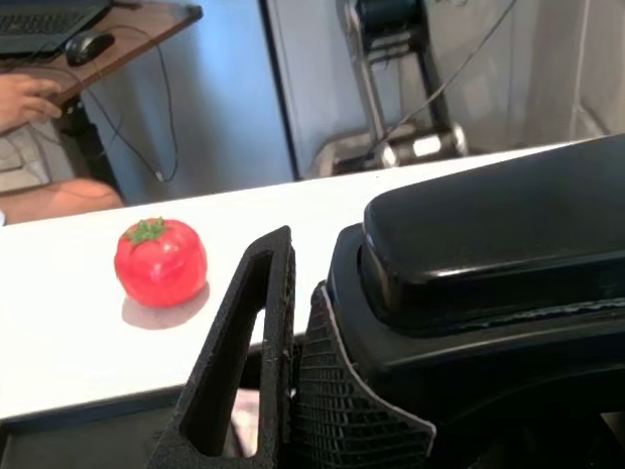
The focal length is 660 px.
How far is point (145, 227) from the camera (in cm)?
54.4
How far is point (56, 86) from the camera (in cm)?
112.0
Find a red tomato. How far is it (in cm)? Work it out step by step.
Pixel: (159, 260)
Edges: (114, 262), (207, 262)
Apparent size = 207 - 114 = 93 px
True size ≈ 7.4 cm
Distance from the camera = focal length · true size / apparent size = 660 · 7.4 / 93 = 52.5 cm
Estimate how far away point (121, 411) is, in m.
0.476
